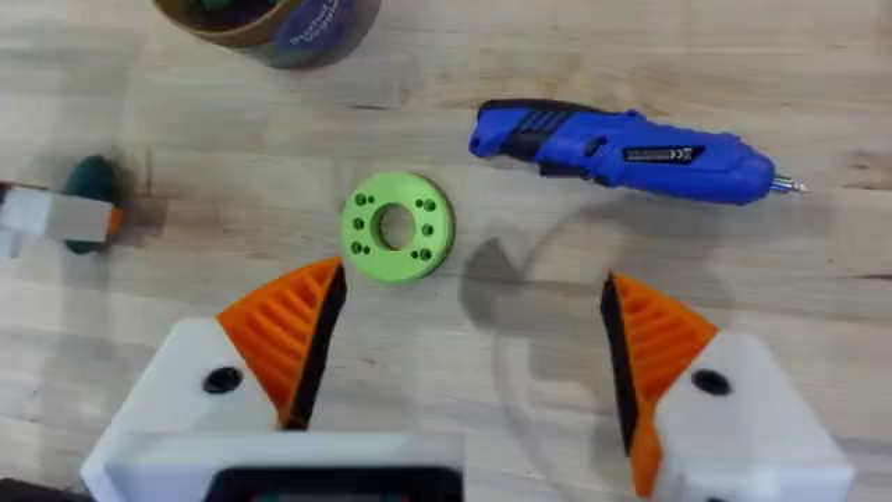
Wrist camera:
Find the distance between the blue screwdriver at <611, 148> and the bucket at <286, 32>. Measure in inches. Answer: 9.5in
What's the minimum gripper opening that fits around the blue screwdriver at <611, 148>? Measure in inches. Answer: 1.9in
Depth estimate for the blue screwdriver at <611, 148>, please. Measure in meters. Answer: 0.344m
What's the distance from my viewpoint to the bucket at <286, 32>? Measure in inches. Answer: 14.3in
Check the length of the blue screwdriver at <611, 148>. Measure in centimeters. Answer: 20.0cm
